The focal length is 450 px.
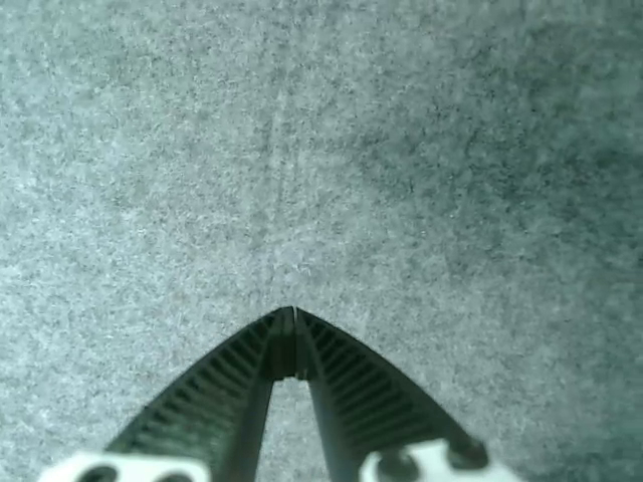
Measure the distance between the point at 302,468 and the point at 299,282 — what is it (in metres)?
0.090

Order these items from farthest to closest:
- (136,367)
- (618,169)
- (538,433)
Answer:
(136,367), (538,433), (618,169)

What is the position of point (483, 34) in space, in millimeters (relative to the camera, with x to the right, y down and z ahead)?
(62, -79, 172)

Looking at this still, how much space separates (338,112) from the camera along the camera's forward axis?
0.604 ft

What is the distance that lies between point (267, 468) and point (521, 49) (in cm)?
21.2

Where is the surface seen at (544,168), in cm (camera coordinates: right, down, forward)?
(8.8, -2.9, 17.9)

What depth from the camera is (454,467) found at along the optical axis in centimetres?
7.3

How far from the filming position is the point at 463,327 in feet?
0.637

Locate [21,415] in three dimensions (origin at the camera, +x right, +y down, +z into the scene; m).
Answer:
(-0.151, 0.088, 0.230)

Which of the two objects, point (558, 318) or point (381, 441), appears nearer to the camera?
point (381, 441)

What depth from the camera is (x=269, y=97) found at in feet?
0.609

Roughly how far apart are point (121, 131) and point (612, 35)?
0.650 ft

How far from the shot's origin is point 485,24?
0.172m

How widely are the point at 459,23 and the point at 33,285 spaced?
0.719 ft

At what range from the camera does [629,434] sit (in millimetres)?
193

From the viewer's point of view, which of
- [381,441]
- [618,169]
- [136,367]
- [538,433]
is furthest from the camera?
[136,367]

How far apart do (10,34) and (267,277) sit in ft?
0.499

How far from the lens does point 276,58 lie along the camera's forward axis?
0.182 meters

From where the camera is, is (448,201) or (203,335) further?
(203,335)

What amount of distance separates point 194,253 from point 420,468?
15.1cm

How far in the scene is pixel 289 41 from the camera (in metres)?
0.180

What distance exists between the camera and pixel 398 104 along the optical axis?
18.1cm

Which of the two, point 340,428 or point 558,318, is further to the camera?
point 558,318
